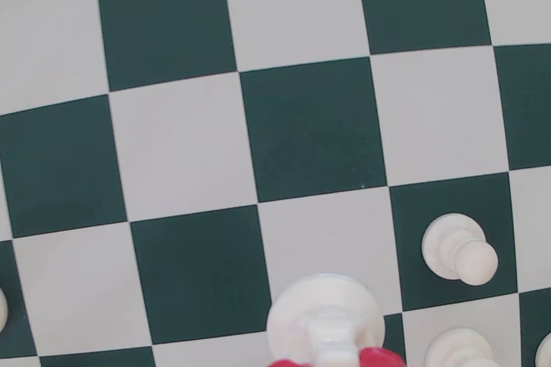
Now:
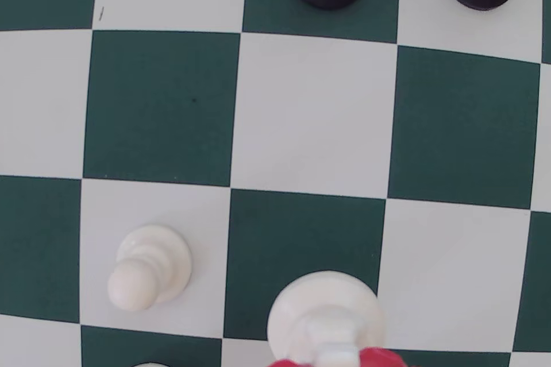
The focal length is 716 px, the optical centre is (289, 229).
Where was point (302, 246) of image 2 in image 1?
[53, 147]
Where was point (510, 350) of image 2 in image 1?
[255, 201]
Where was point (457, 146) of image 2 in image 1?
[159, 34]
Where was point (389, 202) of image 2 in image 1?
[112, 95]
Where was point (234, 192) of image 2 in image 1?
out of view
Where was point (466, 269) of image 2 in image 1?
[191, 135]
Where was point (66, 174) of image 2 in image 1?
out of view
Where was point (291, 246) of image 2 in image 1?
[44, 150]
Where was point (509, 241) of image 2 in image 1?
[225, 102]
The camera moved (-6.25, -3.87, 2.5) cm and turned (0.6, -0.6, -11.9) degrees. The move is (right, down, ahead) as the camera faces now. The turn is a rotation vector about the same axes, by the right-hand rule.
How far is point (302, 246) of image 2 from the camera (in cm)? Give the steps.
In image 1: (53, 147)
Lens distortion: too large to triangulate
Depth ≈ 16.9 cm
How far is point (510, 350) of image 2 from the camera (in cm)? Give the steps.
In image 1: (255, 201)
Lens distortion: too large to triangulate
Depth ≈ 17.3 cm
